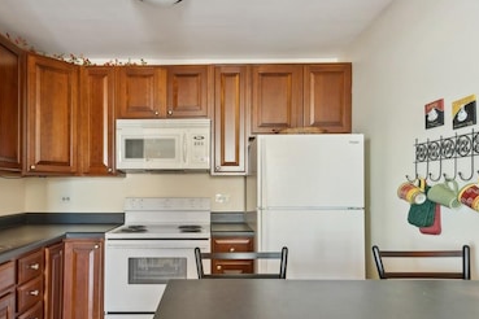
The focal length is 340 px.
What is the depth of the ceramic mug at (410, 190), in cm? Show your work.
Endpoints: (396, 192), (425, 193)
Physical span ≈ 15.9 cm
Span in the image = √((425 - 396)² + (193 - 192)²) = 29 px
Depth = focal length × physical span / span in the image = 340 × 15.9 / 29 = 186.4 cm
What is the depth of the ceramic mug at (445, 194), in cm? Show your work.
Endpoints: (426, 193), (458, 193)
Physical span ≈ 15.3 cm
Span in the image = 458 - 426 = 32 px
Depth = focal length × physical span / span in the image = 340 × 15.3 / 32 = 162.6 cm
